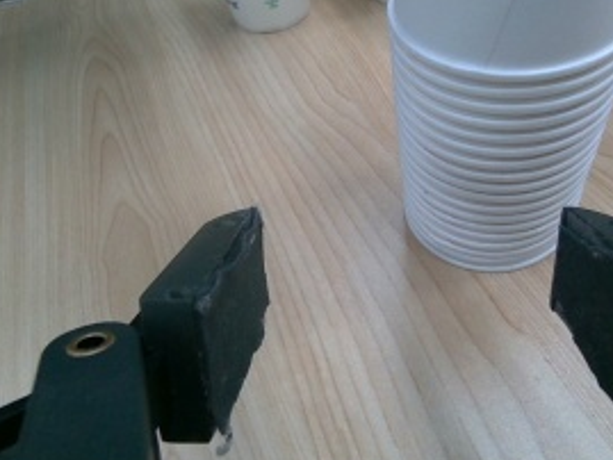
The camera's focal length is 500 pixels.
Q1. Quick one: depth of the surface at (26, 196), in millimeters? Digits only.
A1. 275

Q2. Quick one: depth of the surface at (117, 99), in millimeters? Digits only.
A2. 314

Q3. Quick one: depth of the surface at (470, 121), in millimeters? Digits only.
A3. 135

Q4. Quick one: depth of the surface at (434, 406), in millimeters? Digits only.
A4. 164

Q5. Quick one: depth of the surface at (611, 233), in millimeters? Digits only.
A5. 81

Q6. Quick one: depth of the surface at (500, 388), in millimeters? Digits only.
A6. 163

